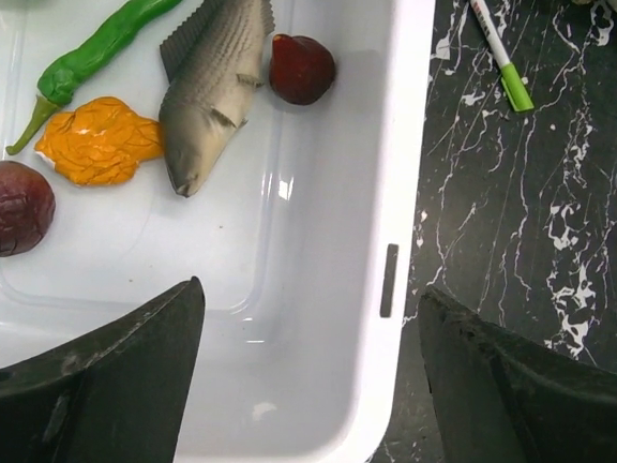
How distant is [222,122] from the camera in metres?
0.320

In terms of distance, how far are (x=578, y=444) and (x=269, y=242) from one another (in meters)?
0.314

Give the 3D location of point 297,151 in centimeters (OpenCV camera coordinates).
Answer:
(-0.8, -6.2, 36.3)

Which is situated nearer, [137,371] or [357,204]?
[137,371]

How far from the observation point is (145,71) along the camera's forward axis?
349mm

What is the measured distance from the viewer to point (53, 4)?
34.1cm

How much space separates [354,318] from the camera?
0.239 metres

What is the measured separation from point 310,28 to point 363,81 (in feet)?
0.414

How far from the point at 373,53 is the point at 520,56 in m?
0.219

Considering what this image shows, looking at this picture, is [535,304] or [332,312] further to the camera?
[535,304]

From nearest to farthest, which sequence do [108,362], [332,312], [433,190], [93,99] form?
[108,362] < [332,312] < [93,99] < [433,190]

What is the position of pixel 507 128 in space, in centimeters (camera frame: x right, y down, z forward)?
(17.4, -9.0, 40.1)

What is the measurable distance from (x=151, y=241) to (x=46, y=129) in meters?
0.106

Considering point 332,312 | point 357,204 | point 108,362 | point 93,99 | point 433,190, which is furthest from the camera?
point 433,190

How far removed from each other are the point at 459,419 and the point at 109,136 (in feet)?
0.998

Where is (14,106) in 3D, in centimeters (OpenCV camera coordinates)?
(-20.9, -8.9, 33.1)

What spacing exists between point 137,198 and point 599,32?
42.8 centimetres

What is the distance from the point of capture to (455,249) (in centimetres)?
39.3

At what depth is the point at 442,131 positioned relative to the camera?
39.2 centimetres

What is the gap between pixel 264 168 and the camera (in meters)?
0.363

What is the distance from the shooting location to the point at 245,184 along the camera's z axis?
1.185 ft

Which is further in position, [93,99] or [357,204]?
[93,99]

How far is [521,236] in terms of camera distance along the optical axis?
0.402 meters
